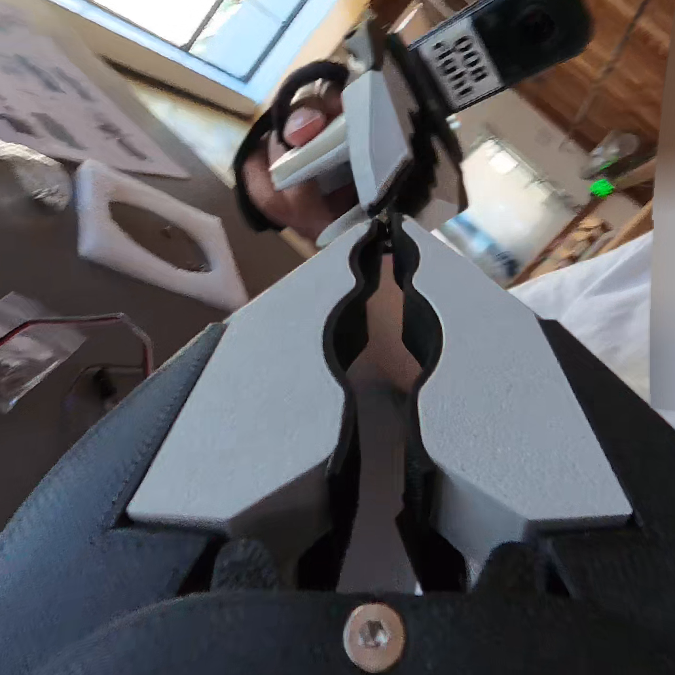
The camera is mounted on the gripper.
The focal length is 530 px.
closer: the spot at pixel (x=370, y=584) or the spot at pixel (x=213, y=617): spot at pixel (x=213, y=617)
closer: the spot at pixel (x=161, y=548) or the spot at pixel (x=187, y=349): spot at pixel (x=161, y=548)
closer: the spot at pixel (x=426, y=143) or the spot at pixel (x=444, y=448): spot at pixel (x=444, y=448)
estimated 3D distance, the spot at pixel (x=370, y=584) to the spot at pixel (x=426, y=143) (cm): 22.6
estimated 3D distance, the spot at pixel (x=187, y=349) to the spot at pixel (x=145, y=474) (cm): 2.5
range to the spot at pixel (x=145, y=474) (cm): 7.6
